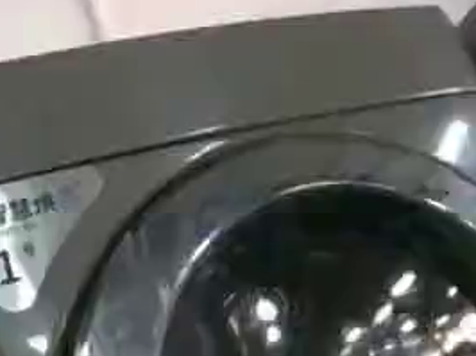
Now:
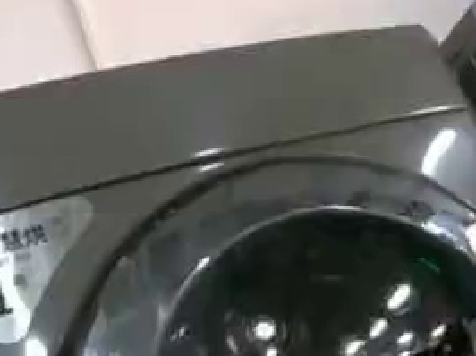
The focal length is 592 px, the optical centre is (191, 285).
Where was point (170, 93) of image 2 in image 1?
[183, 68]
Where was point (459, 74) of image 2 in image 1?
[474, 58]
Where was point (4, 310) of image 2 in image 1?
[12, 278]
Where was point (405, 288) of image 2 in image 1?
[411, 273]
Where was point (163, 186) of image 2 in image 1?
[174, 160]
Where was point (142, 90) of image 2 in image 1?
[154, 63]
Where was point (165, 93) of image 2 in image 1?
[178, 67]
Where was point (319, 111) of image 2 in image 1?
[332, 90]
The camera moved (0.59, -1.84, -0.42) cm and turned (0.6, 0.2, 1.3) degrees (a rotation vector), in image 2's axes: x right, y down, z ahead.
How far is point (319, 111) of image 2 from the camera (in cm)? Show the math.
Match in image 1: (332, 90)
Lens distortion: small
Corrected for the turn = (332, 90) rotated by (-0.6, -0.2, -1.3) degrees = (325, 94)
Parallax in y = 94 - 111 = -17 px
Pixels from centre = 94 - 285 = -191 px
Depth = (focal length * move down - pixels from centre * move ahead) / parallax = (592 * (-1.84) - (-191) * (-0.42)) / (-17) = (-1089.28 - 80.22) / (-17) = -1169.5 / (-17) = 68.8 cm
